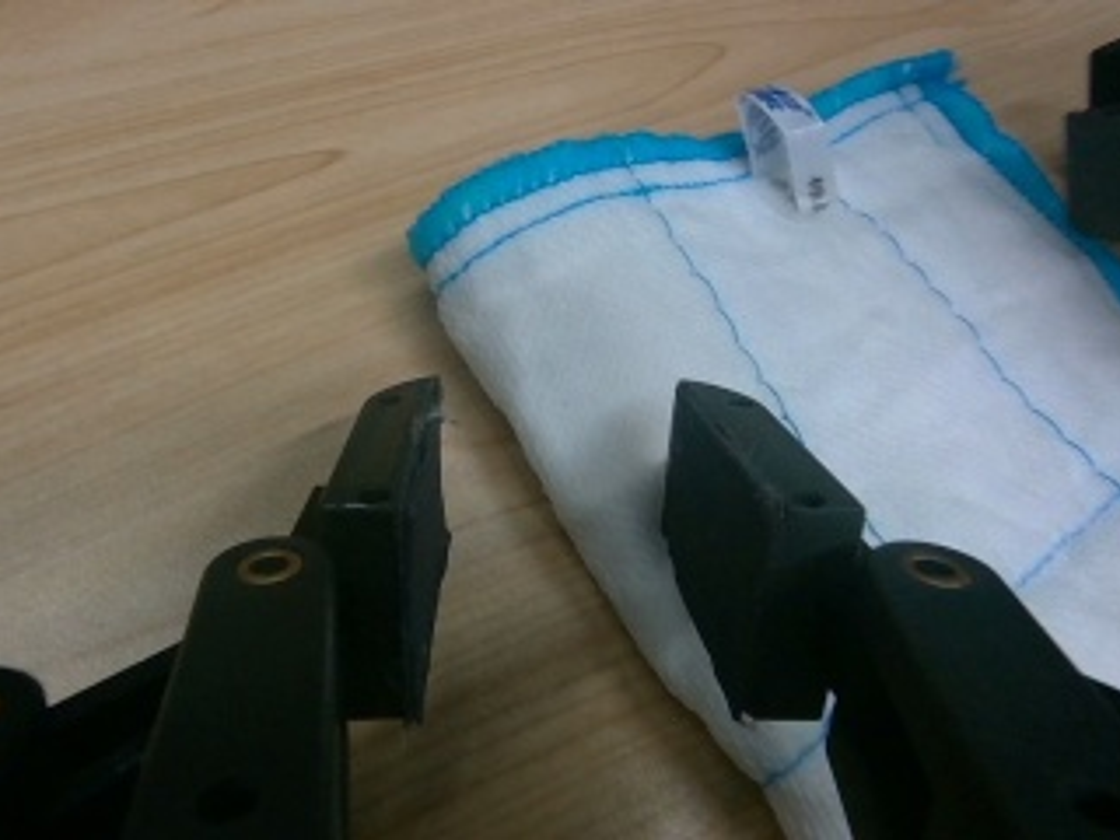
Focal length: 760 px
Suppose the picture is rotated 270 degrees clockwise. Is the small white tag seen at (782, 124) then in the bottom or top half?
top
Which horizontal direction in the image must a gripper holding the blue hem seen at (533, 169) go to deliver it to the small white tag seen at (782, 124), left or right?
right
